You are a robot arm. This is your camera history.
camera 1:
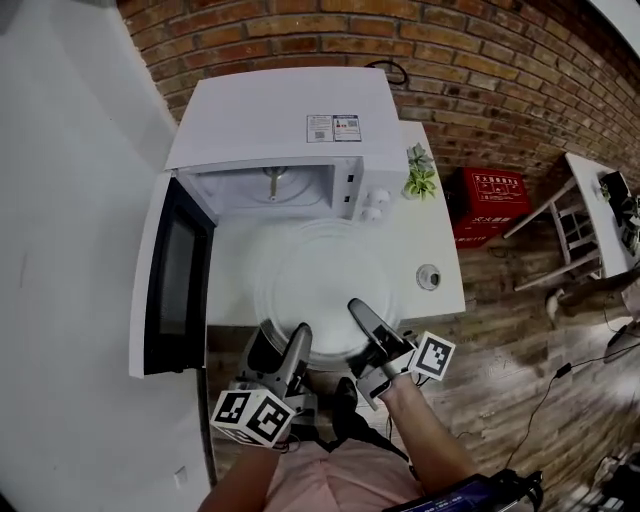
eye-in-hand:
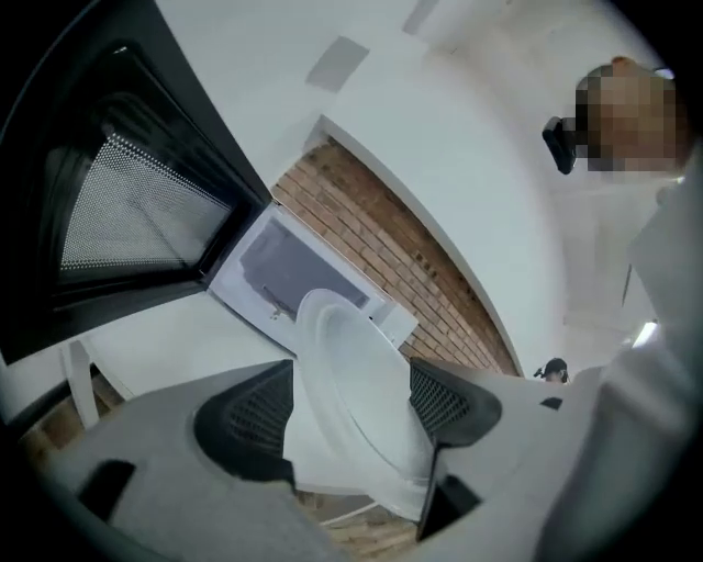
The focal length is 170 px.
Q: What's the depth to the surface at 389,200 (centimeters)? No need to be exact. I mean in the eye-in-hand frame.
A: About 72cm
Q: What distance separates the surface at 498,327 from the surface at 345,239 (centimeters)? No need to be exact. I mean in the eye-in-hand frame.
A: About 122cm
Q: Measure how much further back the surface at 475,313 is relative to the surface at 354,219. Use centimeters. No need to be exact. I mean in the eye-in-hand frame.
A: About 25cm
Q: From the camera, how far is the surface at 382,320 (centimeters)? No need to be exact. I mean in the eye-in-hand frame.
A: About 35cm
